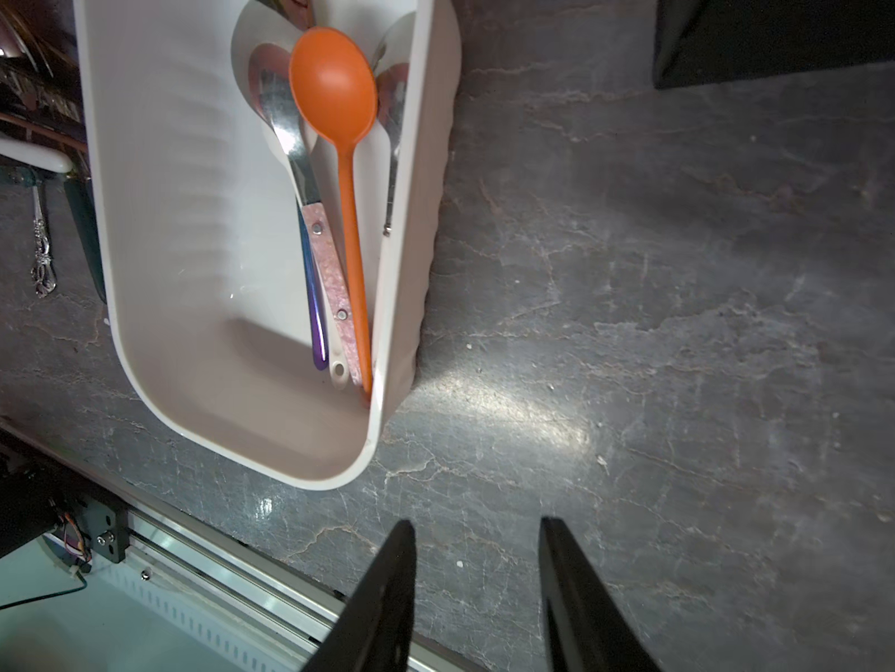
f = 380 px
For alignment with the orange spoon near (335, 94), would you move the gripper left or right? Tell me briefly.
=> With the gripper as reference, the orange spoon near (335, 94) sits to the left.
If the end effector travels 200 millimeters straight along where it's pointed, does it stop short of the orange spoon near (335, 94)? (Y/N)
=> N
